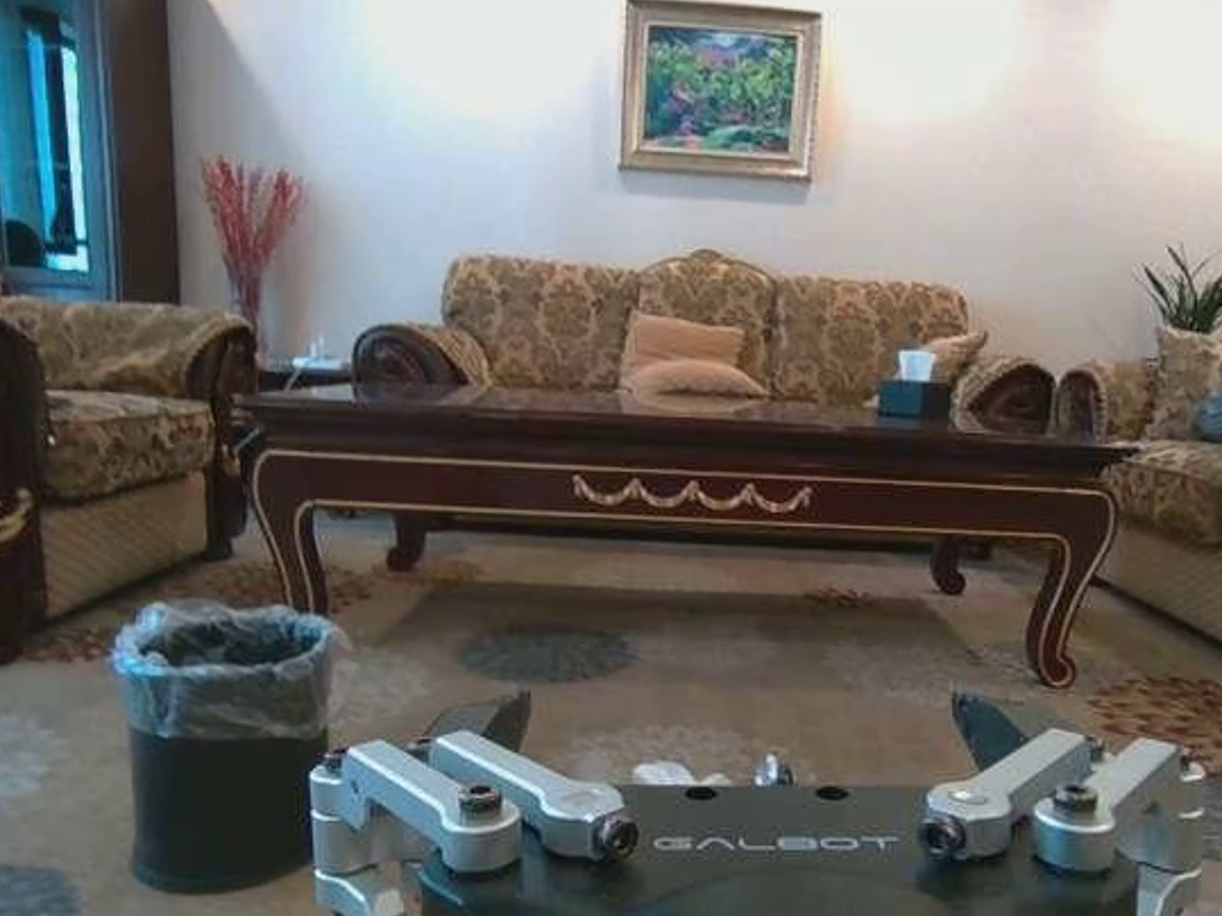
The estimated length of the trash bin is 34.7cm.
